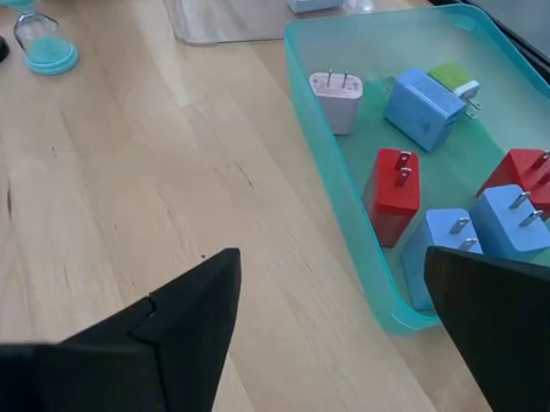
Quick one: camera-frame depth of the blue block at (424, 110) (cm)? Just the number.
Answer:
30.7
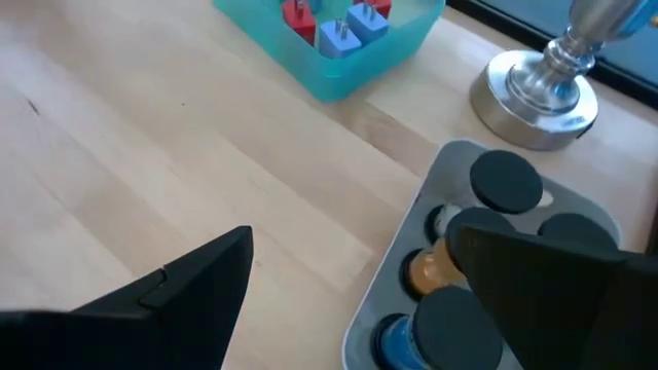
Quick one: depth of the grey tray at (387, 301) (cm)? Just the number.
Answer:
27.4
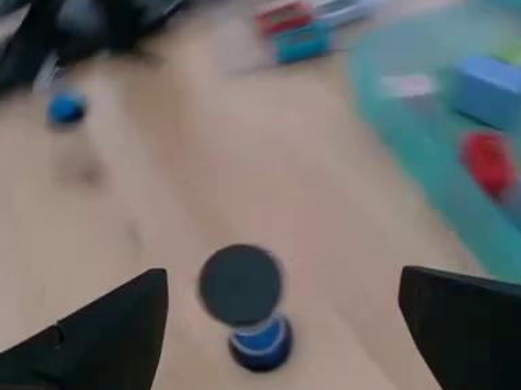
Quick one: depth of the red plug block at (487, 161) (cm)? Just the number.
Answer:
30.8
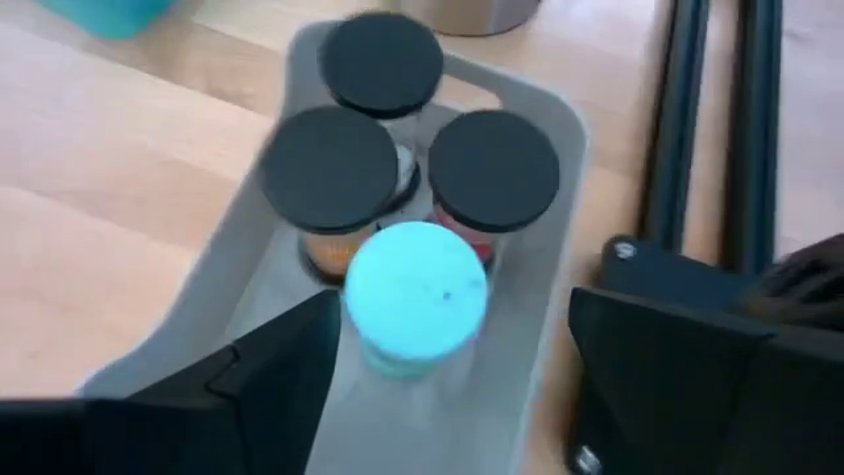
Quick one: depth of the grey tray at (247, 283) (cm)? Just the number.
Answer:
22.4
